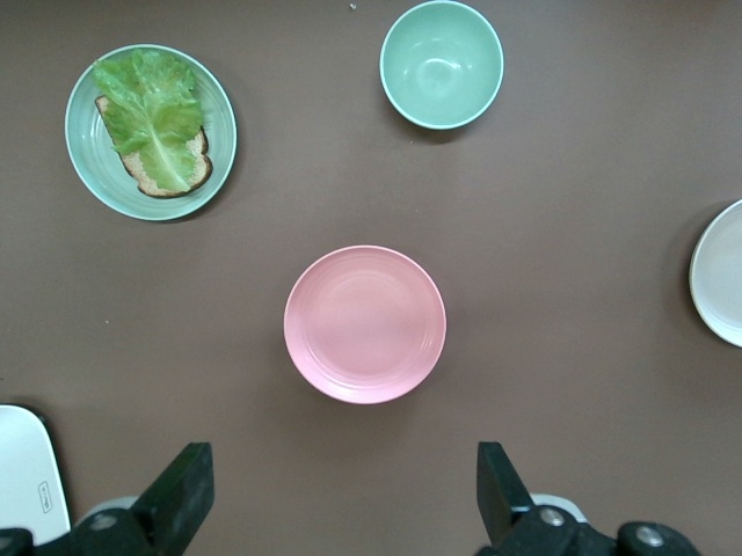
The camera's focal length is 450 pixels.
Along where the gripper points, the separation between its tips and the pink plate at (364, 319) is 40.5 centimeters.
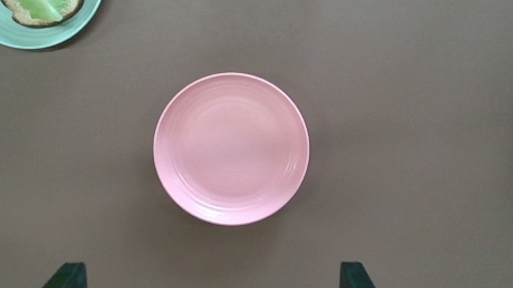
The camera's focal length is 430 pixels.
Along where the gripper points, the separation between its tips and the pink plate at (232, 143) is 40.2 centimeters.
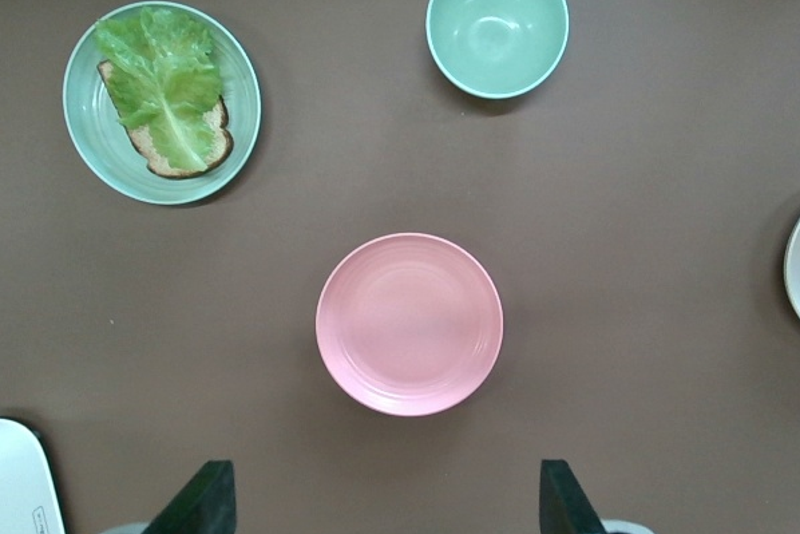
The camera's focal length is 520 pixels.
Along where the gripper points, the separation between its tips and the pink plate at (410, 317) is 40.5 centimeters.
